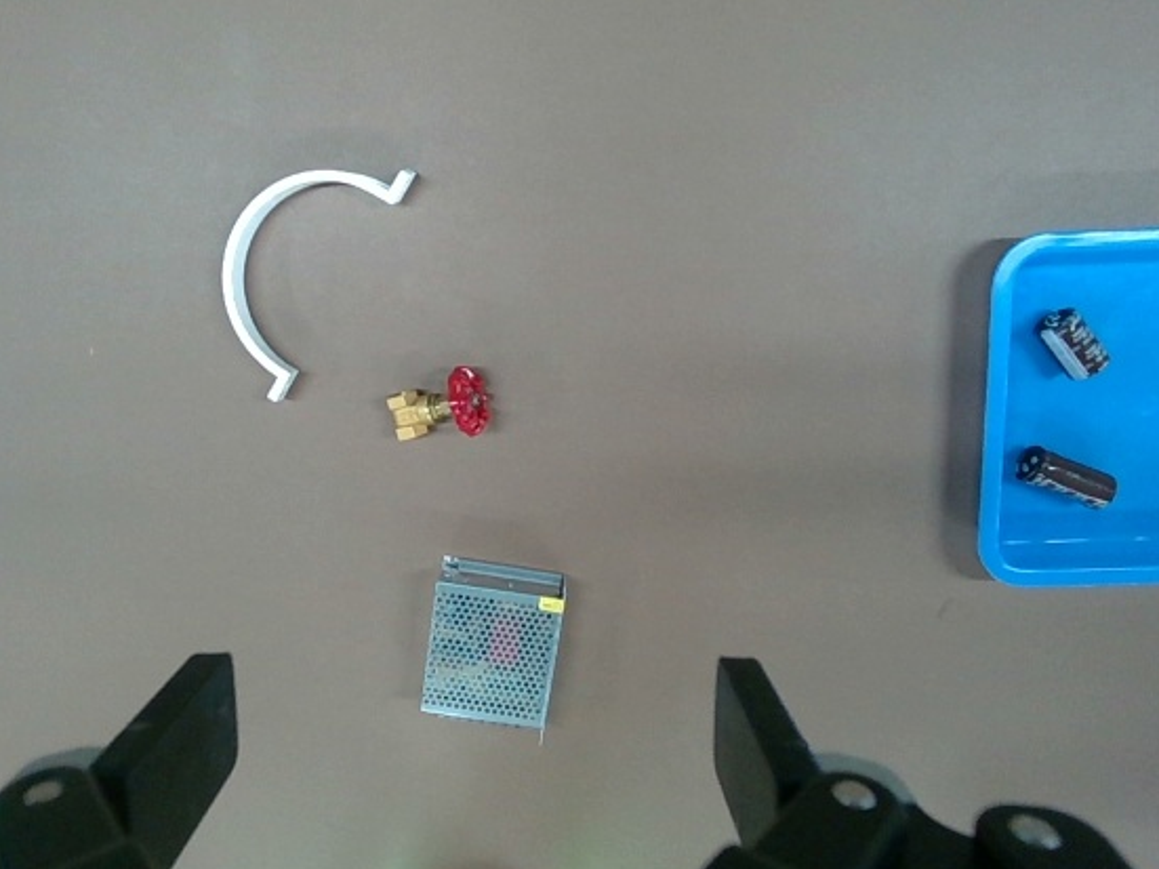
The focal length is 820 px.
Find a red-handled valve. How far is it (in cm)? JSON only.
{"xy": [465, 405], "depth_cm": 59.0}
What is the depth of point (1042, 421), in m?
0.620
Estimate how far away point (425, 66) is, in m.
0.594
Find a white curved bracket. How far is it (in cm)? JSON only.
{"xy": [240, 238], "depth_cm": 59.8}
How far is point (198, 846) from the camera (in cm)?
70.7
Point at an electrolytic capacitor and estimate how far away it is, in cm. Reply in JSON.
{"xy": [1040, 468], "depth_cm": 60.1}
